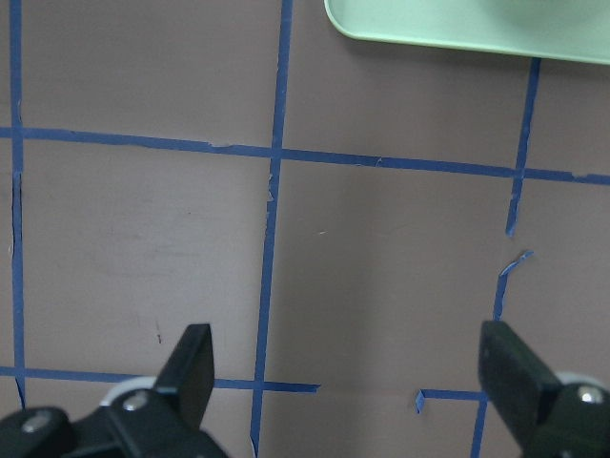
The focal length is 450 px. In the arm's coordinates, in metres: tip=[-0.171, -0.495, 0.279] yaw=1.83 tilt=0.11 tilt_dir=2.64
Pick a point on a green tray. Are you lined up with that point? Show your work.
Green tray: at (556, 29)
Going straight down, the gripper lands at: (309, 231)
Error right in the picture ~ 0.236 m
Error up in the picture ~ 0.187 m
Picture right, in the arm's axes = (cos(yaw), sin(yaw)) = (cos(1.83), sin(1.83)) = (-0.256, 0.967)
Picture up, in the arm's axes = (-sin(yaw), cos(yaw)) = (-0.967, -0.256)
Move = error right * picture right + error up * picture up = 0.236 * (-0.256, 0.967) + 0.187 * (-0.967, -0.256) = (-0.241, 0.180) m
Target = tip + move = (-0.171, -0.495) + (-0.241, 0.180) = (-0.412, -0.315) m
Distance to move = sqrt((-0.241)**2 + 0.180**2) = 0.301 m
Lined up (within 0.02 m)? 0.301 >= 0.02, so no
